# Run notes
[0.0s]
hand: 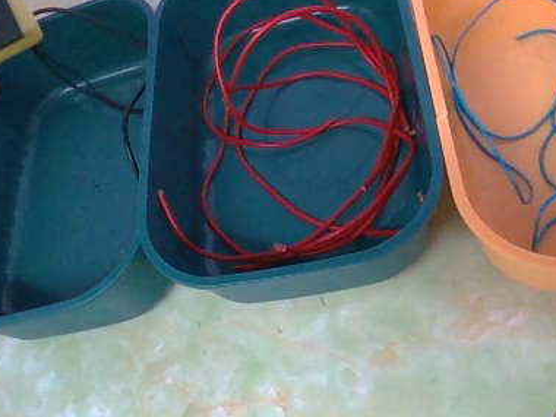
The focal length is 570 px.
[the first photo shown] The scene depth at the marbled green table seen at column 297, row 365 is 12.6 inches.
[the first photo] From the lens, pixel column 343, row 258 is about 10.5 inches away.
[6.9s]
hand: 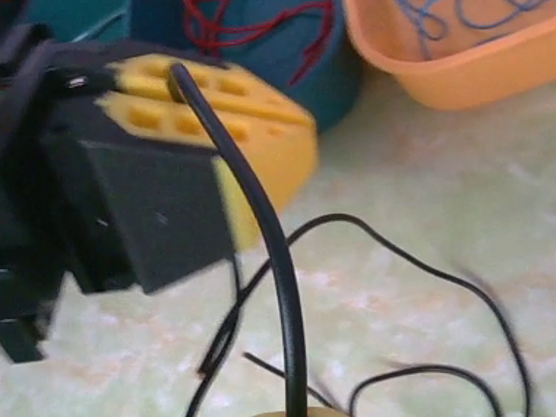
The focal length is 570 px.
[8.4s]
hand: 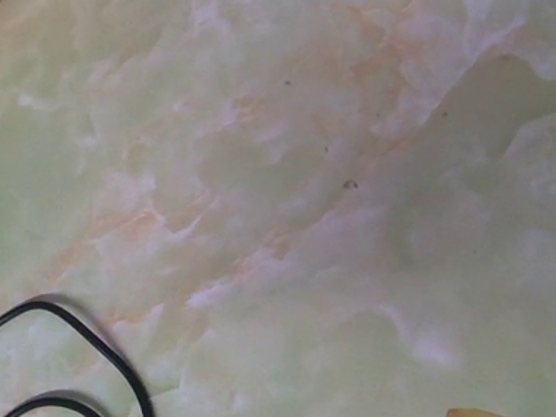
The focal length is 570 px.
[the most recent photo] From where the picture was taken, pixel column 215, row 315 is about 7.6 inches away.
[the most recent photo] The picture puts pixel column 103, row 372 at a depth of 7.9 inches.
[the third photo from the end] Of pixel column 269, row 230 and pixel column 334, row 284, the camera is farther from pixel column 269, row 230.
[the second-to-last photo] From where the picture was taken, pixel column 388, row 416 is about 11.5 inches away.
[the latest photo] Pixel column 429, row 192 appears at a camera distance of 7.0 inches.
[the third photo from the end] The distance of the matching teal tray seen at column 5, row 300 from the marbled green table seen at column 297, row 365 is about 8.8 inches.
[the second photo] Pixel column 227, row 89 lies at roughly 7.3 inches from the camera.
